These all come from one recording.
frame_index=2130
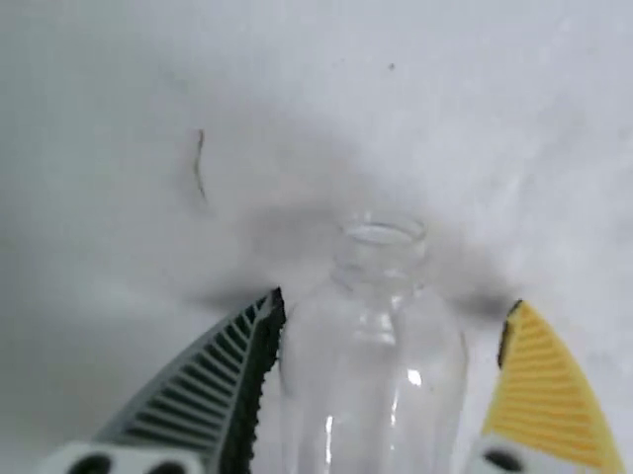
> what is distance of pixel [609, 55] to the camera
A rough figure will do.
105 mm
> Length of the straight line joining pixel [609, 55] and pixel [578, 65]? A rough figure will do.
8 mm
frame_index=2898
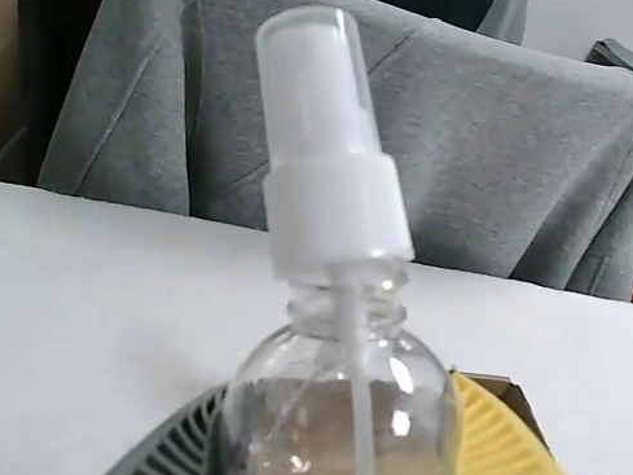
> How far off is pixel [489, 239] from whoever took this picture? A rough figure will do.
509 mm
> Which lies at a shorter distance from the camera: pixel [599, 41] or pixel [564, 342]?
pixel [564, 342]
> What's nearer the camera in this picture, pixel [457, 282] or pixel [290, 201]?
pixel [290, 201]
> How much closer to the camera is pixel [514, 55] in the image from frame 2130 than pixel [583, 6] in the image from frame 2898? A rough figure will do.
1538 mm
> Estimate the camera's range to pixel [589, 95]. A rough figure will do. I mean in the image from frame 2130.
108 mm
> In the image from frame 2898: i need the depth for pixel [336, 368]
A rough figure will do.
91 mm
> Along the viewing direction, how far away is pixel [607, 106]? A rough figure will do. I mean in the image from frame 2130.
109 mm
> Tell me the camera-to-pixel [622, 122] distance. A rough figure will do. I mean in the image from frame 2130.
111 mm
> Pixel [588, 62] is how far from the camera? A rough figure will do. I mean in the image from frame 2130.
106 mm
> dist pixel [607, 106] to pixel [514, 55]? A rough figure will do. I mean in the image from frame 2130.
27 mm
